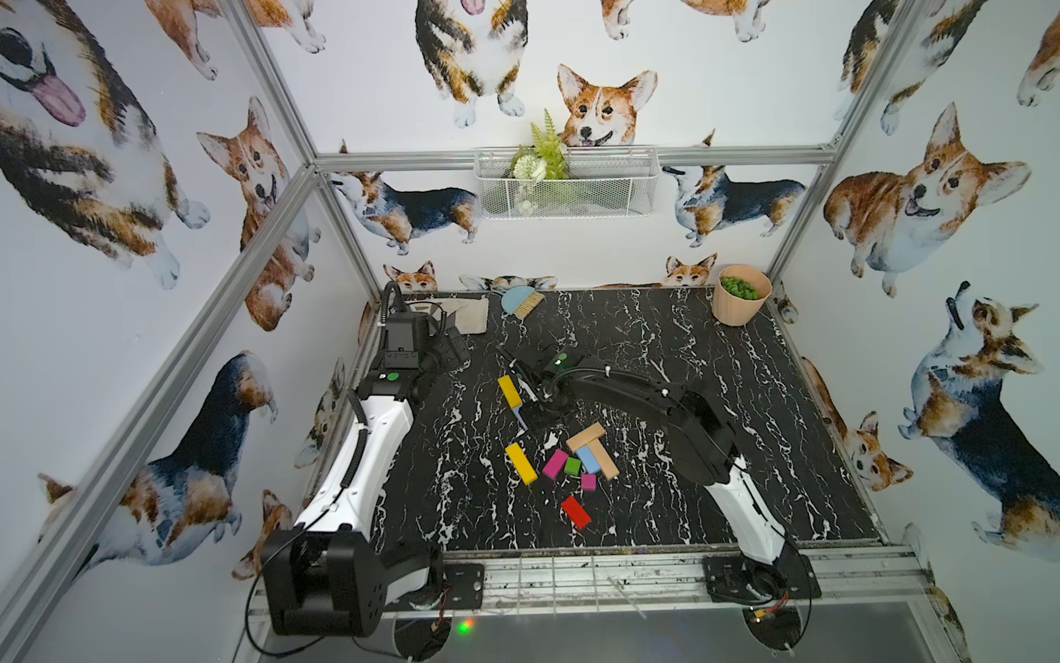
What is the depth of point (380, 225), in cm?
109.2
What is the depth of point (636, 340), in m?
1.131
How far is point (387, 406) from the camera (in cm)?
53.5
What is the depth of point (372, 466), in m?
0.472
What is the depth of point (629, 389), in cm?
61.6
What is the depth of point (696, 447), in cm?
53.8
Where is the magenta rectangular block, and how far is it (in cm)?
(552, 469), 88.6 cm
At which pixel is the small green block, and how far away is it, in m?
(573, 465), 0.894 m
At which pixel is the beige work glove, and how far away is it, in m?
(470, 313), 1.191 m
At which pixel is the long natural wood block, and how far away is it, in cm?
(586, 437), 94.0 cm
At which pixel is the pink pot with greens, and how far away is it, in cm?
(741, 292), 107.4 cm
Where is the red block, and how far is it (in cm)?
(571, 505), 84.5 cm
